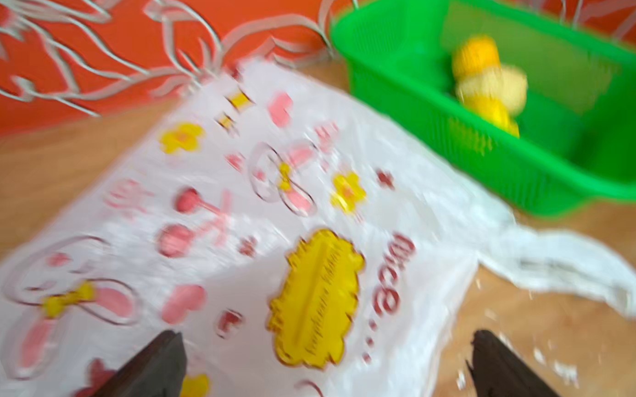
Subtracting the depth of the point at (332, 391) from that of the point at (590, 333) gives 4 cm.
Taking depth into account, the point at (332, 391) and the point at (200, 241) are 14 cm apart.
The depth of the point at (599, 37) exceeds that of the point at (200, 241) by 11 cm.
The point at (621, 322) is at a depth of 27 cm.
The actual distance between the point at (52, 195) and the point at (367, 159) is close to 35 cm.
Measured from the camera, the point at (367, 159) is 27 cm away.
